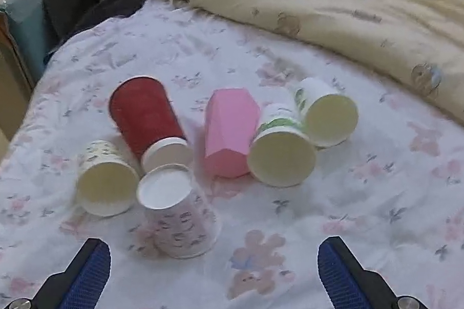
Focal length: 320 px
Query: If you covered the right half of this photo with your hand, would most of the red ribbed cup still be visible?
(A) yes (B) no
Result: (A) yes
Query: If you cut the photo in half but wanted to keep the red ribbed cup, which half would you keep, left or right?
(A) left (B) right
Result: (A) left
